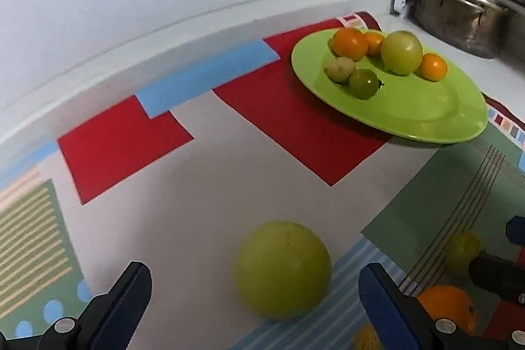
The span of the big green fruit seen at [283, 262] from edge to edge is 4 centimetres.
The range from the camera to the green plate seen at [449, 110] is 25 centimetres.
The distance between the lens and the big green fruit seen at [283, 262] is 12 centimetres.
